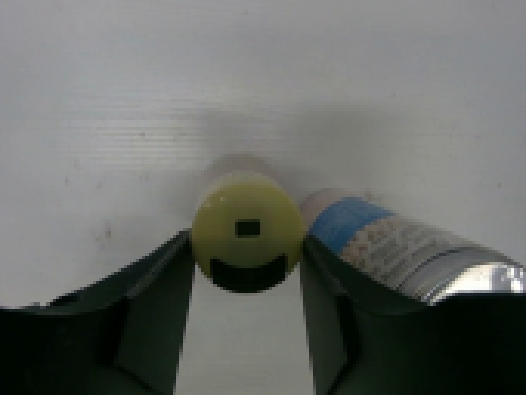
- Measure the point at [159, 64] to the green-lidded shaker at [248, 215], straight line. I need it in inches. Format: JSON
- {"estimate_in": 5.5}
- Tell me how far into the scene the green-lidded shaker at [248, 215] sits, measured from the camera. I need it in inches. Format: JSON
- {"estimate_in": 5.0}
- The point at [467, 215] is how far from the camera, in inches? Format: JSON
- {"estimate_in": 10.1}
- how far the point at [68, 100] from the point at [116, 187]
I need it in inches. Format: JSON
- {"estimate_in": 2.4}
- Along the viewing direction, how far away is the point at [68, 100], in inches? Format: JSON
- {"estimate_in": 8.1}
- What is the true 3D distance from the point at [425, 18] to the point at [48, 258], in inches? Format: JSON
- {"estimate_in": 12.2}
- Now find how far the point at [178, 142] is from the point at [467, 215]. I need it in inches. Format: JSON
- {"estimate_in": 8.9}
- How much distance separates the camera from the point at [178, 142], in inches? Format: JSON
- {"estimate_in": 8.6}
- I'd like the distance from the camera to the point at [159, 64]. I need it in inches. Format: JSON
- {"estimate_in": 8.3}
